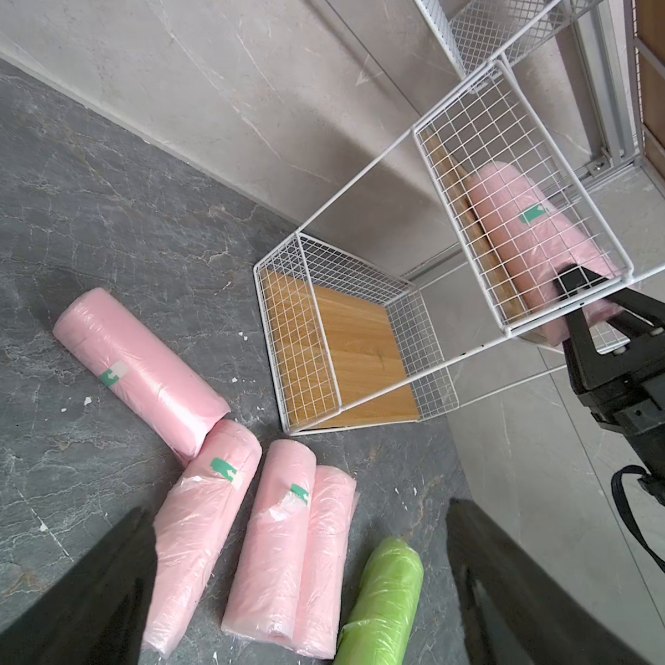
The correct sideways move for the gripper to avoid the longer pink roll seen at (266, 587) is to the right.
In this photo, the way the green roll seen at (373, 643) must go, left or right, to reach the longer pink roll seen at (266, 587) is left.
